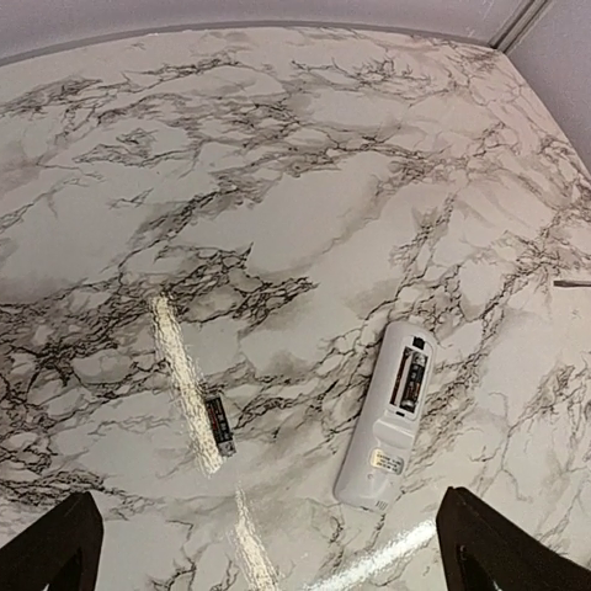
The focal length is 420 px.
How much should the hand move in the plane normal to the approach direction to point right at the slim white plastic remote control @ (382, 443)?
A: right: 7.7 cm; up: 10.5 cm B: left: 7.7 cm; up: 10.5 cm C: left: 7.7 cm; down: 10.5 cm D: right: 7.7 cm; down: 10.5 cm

D

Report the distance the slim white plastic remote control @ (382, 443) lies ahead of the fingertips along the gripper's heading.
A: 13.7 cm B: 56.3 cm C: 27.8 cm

A

